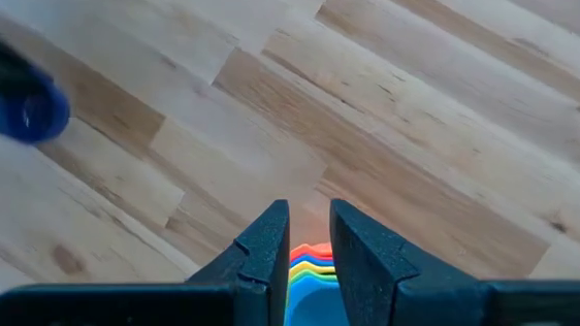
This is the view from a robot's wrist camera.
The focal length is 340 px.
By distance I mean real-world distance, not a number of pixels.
How distant is the spot at pixel [323, 215] from the spot at pixel [286, 228]?

approximately 185 mm

Find the real distance, not the image one, between the spot at pixel [541, 152] and the spot at pixel [153, 214].

approximately 312 mm

distance camera the spot at pixel [480, 1]

approximately 263 mm

Tell me how far into the scene the spot at pixel [323, 215] sits, measured from the camera.

approximately 269 mm

need distance the spot at pixel [119, 125] to the spot at pixel [96, 89]

approximately 40 mm

Tell me the distance from the camera to the spot at pixel [119, 125].

approximately 287 mm

